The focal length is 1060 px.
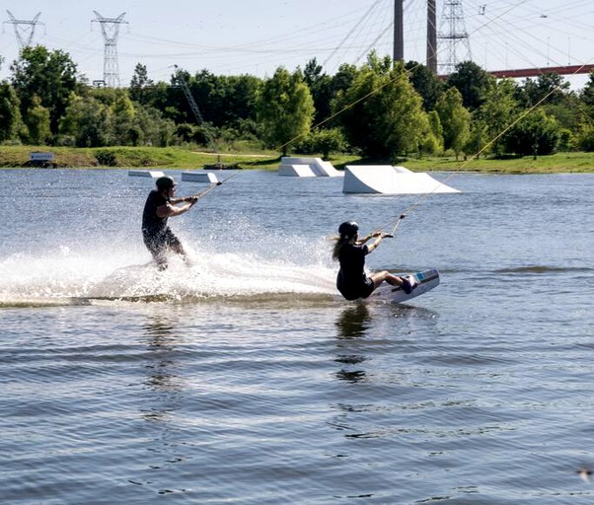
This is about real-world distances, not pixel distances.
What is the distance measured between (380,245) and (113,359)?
16.7 metres

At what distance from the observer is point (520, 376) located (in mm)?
11031

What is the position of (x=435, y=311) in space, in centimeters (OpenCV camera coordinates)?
(210, 89, 1609)

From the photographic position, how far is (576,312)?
628 inches

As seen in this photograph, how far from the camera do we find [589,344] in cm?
1295

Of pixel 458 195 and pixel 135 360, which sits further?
pixel 458 195

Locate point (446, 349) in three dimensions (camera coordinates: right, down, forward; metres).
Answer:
(1.78, 1.16, 12.70)

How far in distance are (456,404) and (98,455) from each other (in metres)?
3.43

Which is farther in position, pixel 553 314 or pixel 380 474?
pixel 553 314

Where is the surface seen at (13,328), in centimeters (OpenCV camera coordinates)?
(-371, 100, 1392)

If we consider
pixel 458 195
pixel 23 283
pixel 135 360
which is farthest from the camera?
pixel 458 195

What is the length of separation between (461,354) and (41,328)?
217 inches

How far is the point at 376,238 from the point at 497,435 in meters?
7.13

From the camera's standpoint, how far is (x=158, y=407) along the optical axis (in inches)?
377

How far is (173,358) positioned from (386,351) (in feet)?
8.25

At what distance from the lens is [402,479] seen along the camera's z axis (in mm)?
7668

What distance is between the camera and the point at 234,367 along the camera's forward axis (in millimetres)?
11453

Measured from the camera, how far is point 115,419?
9.14 m

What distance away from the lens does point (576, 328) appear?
1427 cm

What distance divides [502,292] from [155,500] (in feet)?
40.2

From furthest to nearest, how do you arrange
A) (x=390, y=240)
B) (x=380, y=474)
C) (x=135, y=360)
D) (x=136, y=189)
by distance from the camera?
(x=136, y=189)
(x=390, y=240)
(x=135, y=360)
(x=380, y=474)

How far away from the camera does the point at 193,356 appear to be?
12094 millimetres

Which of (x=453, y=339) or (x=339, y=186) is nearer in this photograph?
(x=453, y=339)
